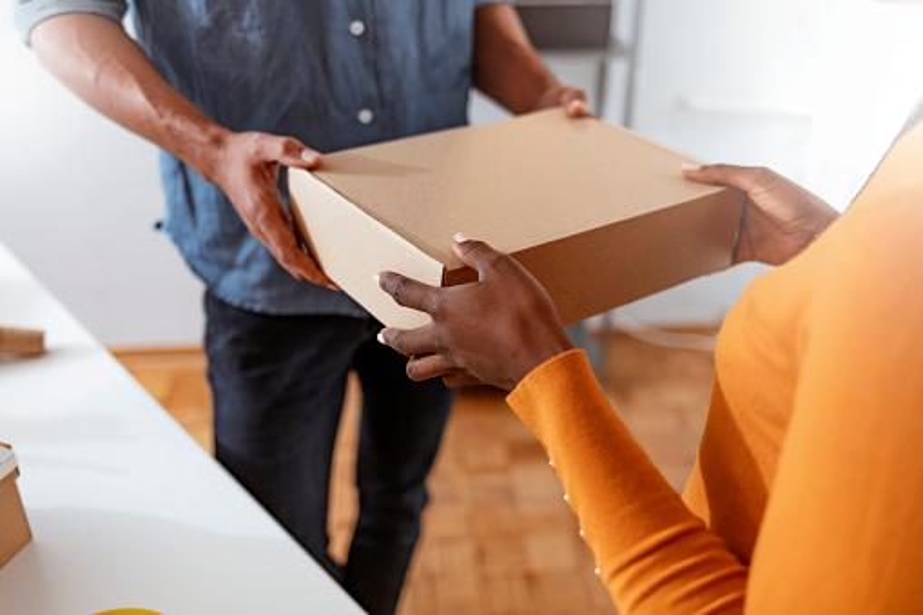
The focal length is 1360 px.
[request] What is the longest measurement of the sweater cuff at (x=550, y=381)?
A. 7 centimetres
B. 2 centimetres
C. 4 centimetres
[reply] A.
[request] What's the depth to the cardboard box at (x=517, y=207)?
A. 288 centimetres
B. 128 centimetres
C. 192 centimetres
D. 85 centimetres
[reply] B.
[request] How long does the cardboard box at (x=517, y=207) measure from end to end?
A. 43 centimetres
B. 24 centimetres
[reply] A.
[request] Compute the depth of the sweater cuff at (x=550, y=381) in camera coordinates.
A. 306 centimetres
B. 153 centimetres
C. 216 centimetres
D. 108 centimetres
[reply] D.
